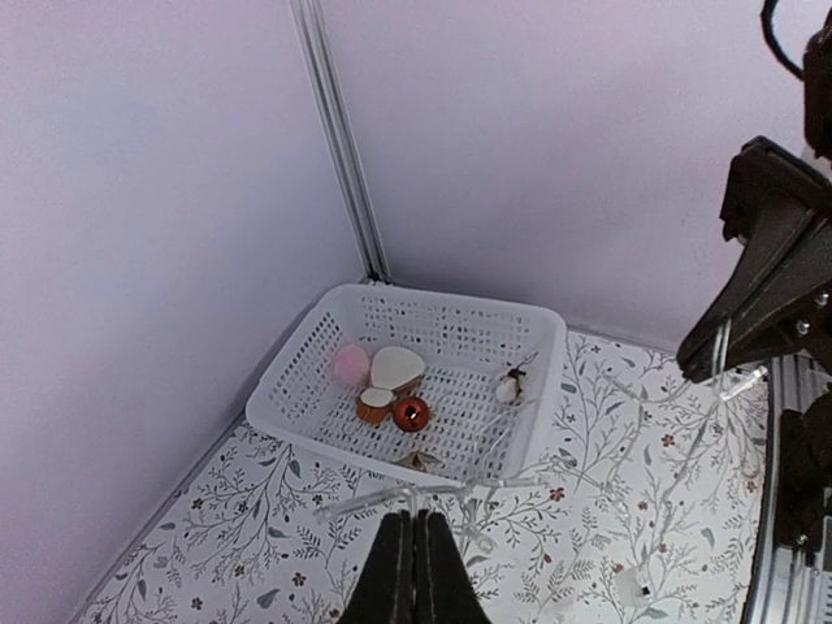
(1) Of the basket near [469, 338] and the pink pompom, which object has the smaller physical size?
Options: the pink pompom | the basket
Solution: the pink pompom
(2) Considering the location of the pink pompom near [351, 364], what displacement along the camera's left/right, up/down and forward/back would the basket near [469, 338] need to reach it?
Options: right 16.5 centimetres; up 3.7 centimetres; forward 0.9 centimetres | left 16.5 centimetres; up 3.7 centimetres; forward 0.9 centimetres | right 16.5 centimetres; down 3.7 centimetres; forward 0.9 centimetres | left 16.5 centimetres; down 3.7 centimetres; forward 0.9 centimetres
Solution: left 16.5 centimetres; down 3.7 centimetres; forward 0.9 centimetres
